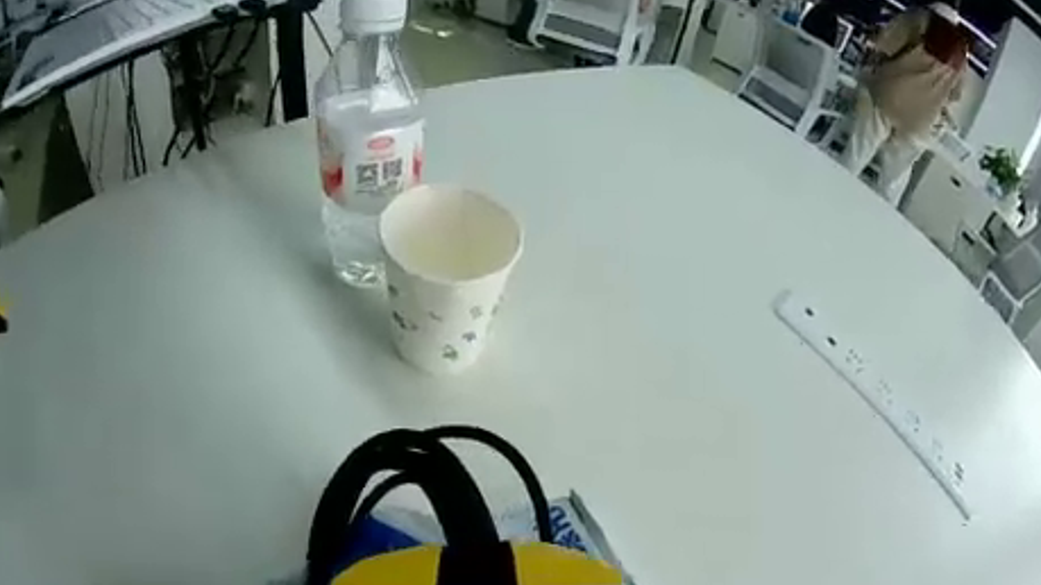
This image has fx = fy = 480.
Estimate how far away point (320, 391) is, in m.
0.247
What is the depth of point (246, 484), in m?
0.207
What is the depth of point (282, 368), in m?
0.254
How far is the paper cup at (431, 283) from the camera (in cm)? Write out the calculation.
True size ≈ 9.4 cm
Edges: (403, 357), (467, 192)
Apparent size = √((467 − 403)² + (357 − 192)²) = 177 px
Depth = focal length × true size / apparent size = 480 × 9.4 / 177 = 25.5 cm
